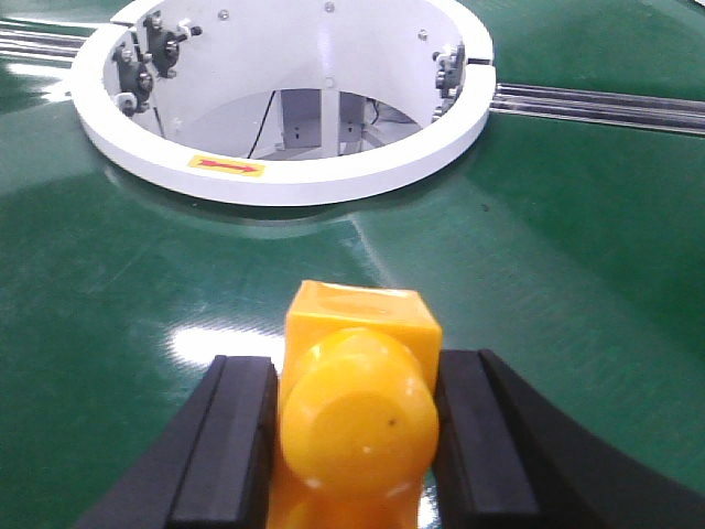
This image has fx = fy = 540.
the yellow block at column 359, row 424 depth estimate (mm):
94
camera depth of the spot at pixel column 456, row 29 (mm):
859
the spot at pixel column 463, row 411 z-depth (mm):
97
the spot at pixel column 54, row 290 depth value (mm):
506
the spot at pixel column 223, row 287 distance from lens (mm):
516
closer: the spot at pixel column 604, row 195 or the spot at pixel column 214, row 378:
spot at pixel column 214, row 378
the spot at pixel column 472, row 112 camera distance (mm):
675
